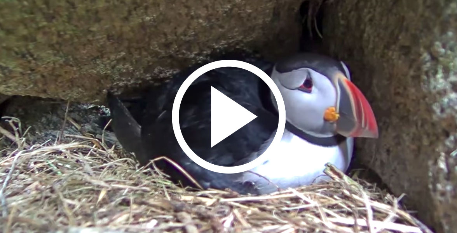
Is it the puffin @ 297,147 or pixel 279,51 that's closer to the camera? the puffin @ 297,147
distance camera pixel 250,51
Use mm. 669 millimeters
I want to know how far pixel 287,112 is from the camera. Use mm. 603 millimeters
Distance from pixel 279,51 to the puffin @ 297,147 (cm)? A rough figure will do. 13 centimeters
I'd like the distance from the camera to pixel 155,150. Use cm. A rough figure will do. 61 centimeters
